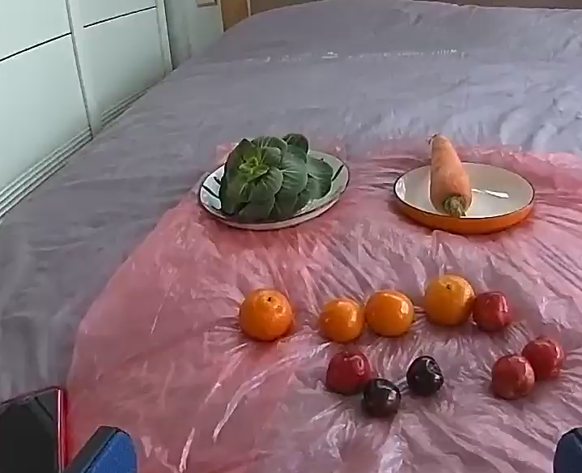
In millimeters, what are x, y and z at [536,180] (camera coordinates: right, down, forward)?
(317, -80, 593)

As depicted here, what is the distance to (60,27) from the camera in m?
1.229

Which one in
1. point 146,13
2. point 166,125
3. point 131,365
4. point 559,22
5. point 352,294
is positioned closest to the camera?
point 131,365

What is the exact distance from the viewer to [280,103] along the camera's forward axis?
0.938 meters

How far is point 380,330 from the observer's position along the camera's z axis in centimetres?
40.6

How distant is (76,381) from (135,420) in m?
0.084

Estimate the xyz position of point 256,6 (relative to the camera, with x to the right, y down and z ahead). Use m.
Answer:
(-0.147, -0.878, 1.754)

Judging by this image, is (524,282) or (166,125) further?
(166,125)

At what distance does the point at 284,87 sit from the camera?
3.364 feet

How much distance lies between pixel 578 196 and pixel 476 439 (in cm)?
39.8

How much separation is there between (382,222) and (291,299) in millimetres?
160

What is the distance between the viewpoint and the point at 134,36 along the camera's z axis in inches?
65.33

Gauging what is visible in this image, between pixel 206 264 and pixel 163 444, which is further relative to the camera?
pixel 206 264

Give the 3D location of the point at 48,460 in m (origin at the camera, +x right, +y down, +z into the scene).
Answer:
(-0.194, 0.168, 0.329)

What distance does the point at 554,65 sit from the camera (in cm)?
112.2

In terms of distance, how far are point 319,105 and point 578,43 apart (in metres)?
0.896

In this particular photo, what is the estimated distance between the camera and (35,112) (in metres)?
1.174

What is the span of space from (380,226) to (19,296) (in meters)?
0.415

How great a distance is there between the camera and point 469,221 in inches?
20.19

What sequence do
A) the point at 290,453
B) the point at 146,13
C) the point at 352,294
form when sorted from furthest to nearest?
the point at 146,13
the point at 352,294
the point at 290,453

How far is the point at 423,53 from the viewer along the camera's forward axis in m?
1.226

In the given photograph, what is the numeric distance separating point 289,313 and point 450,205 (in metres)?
0.227
